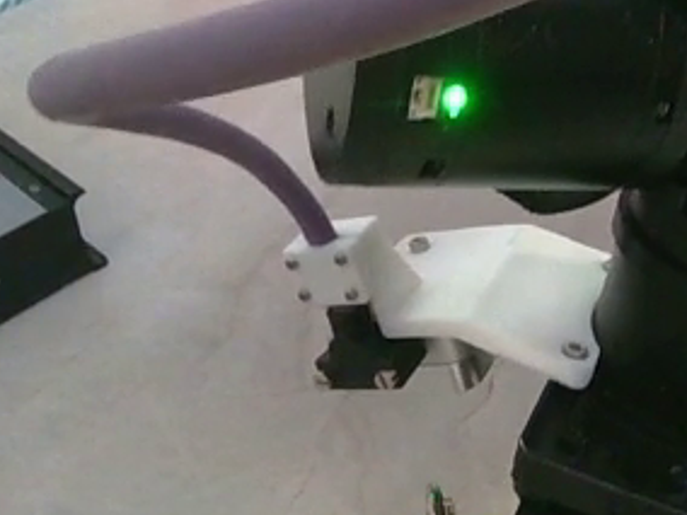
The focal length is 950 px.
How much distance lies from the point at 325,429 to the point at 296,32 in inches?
10.84

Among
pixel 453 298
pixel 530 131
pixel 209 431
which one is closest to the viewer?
pixel 530 131

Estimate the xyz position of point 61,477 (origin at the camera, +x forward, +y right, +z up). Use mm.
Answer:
(352, -100, -78)

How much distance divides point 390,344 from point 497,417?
0.129 metres

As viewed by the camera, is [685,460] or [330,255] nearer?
[685,460]

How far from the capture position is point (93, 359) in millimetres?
396

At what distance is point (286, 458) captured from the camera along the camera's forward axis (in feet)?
1.139

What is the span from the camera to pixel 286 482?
33.9 centimetres

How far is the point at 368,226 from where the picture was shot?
22.6 cm

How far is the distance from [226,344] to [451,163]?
10.48 inches

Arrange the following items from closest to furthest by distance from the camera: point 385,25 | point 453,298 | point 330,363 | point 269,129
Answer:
point 385,25
point 453,298
point 330,363
point 269,129

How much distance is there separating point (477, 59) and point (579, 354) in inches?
3.54

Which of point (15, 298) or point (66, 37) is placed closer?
point (15, 298)

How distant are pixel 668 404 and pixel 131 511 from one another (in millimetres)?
210

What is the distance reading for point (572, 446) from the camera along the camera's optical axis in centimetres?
19.2

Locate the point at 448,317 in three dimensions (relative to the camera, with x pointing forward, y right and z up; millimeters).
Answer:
(217, 24, -14)

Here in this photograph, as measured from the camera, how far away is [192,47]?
96 mm

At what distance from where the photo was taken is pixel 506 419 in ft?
1.141

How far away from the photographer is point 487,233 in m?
0.239

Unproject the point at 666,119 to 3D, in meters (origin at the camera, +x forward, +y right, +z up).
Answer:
(0.142, 0.050, 0.021)

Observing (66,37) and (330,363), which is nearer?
(330,363)

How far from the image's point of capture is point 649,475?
18.5 centimetres

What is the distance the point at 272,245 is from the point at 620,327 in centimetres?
26.6
